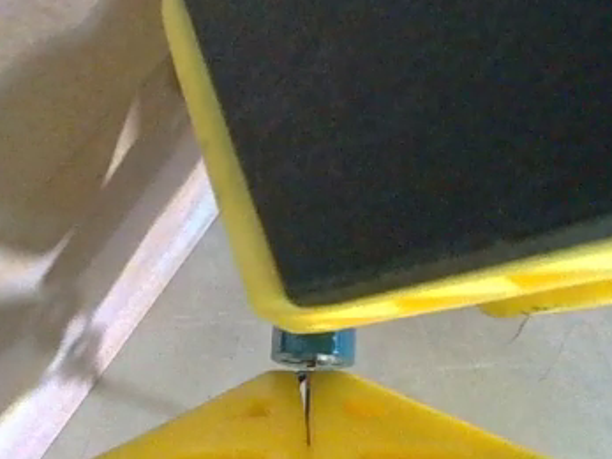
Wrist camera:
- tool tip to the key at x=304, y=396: 11 mm.
